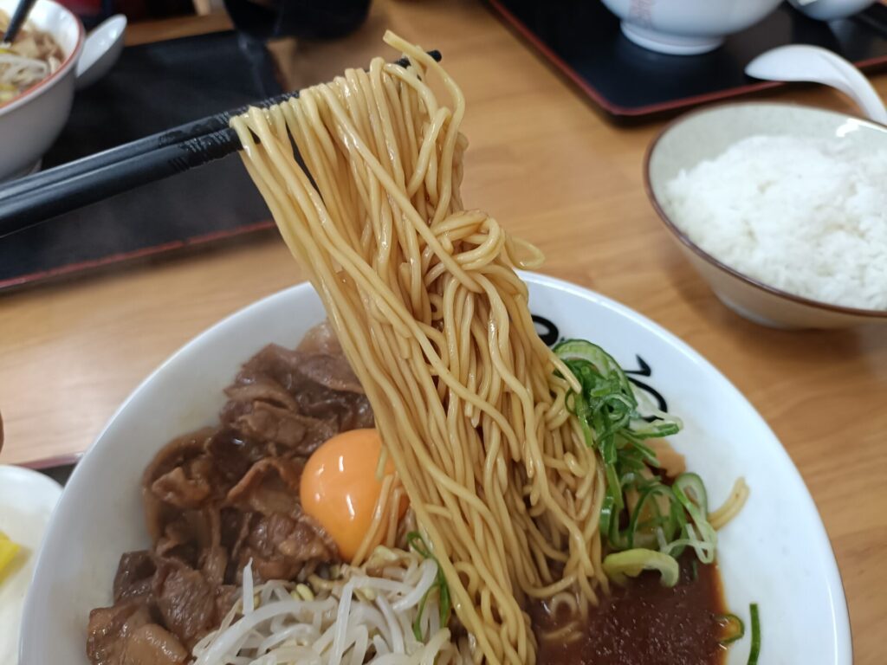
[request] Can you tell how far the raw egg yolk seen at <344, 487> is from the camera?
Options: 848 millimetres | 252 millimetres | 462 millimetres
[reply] 252 millimetres
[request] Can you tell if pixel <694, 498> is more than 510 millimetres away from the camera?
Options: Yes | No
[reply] No
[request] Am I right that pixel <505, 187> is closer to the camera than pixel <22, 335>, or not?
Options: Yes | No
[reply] No
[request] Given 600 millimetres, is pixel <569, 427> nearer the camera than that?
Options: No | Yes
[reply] Yes
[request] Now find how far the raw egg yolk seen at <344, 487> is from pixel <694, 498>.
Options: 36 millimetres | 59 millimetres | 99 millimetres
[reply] 99 millimetres
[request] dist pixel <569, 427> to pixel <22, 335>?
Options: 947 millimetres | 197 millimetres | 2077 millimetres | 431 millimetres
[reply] 197 millimetres
